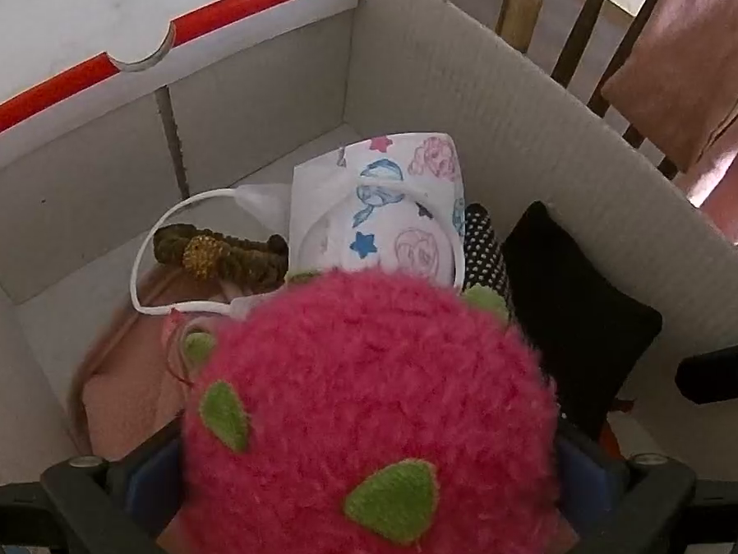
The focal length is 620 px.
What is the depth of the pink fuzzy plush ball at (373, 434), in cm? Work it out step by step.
True size ≈ 7.7 cm
Endpoints: (184, 441), (553, 428)
Size in pixels = √((553 − 184)² + (441 − 428)²) = 369 px
Distance from the camera = focal length × true size / size in pixels = 620 × 7.7 / 369 = 12.9 cm
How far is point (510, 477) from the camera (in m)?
0.114
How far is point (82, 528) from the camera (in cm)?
7.3
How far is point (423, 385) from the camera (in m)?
0.117
